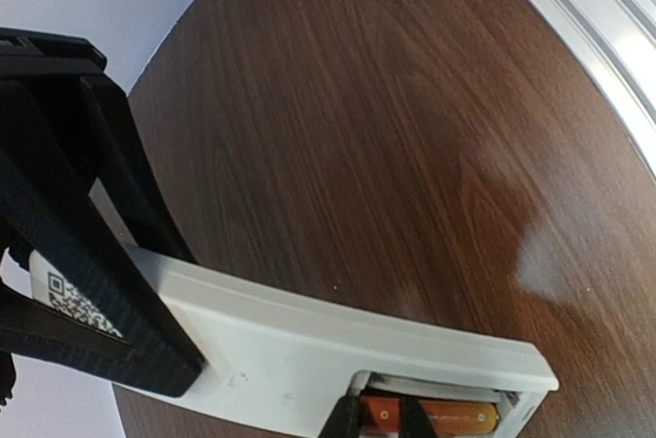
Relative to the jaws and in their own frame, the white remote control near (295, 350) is 0.8 inches left, 0.9 inches up and 0.0 inches forward.
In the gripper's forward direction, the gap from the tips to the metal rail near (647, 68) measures 4.5 inches.
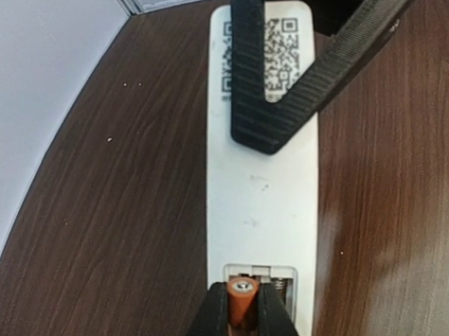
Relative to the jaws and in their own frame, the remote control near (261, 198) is 0.2 inches right, 1.1 inches up and 0.6 inches forward.
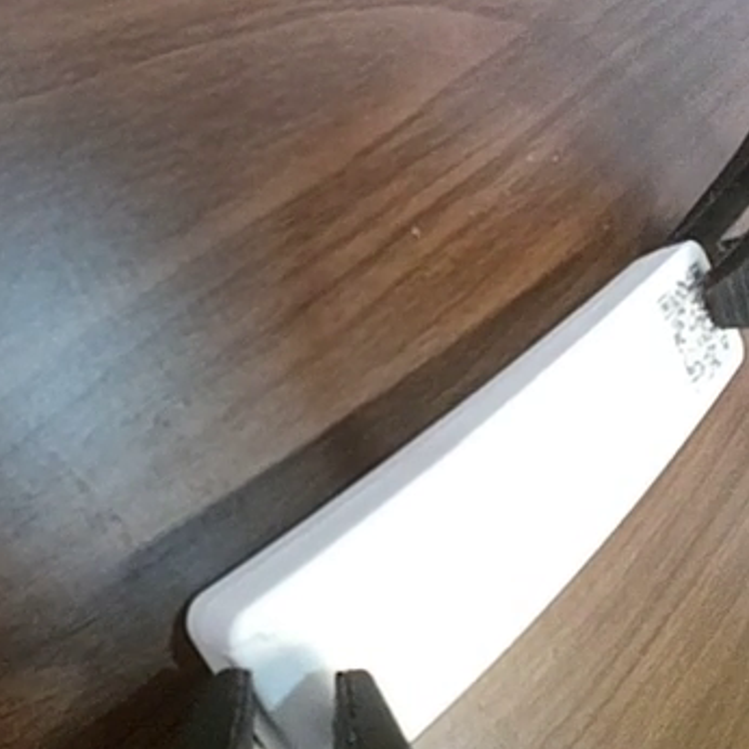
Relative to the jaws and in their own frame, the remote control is 1.4 inches right, 0.5 inches up and 1.2 inches forward.
